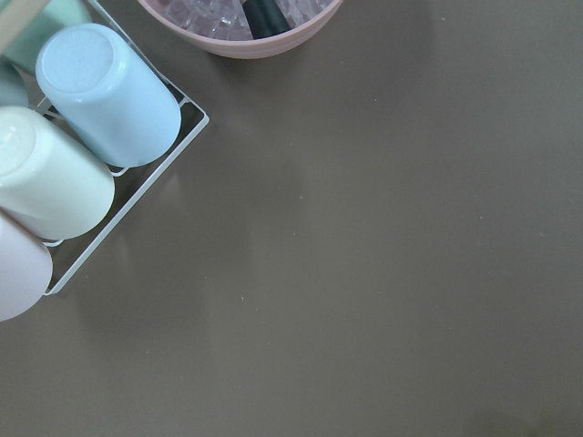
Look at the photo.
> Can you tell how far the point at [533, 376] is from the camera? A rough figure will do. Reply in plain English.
I'd say 15 inches.
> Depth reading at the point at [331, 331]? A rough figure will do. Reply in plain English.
16 inches from the camera.
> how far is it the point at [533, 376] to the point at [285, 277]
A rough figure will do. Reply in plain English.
My estimate is 10 inches.
